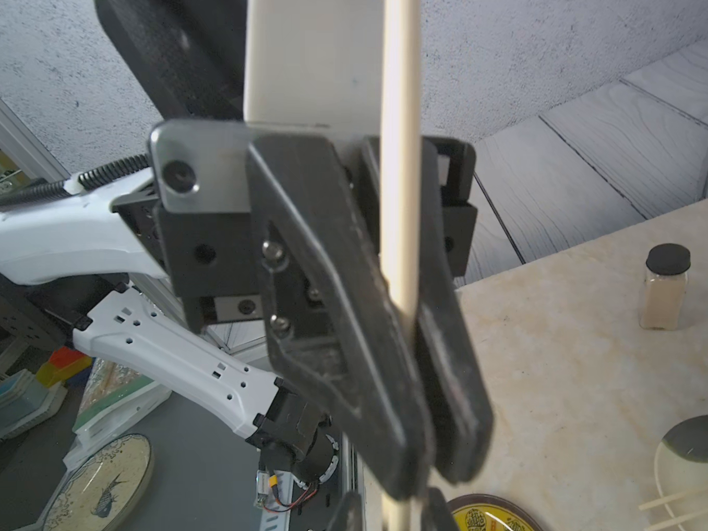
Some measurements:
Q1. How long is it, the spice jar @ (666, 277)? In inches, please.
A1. about 4.2 in

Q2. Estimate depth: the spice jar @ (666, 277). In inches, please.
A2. about 16.3 in

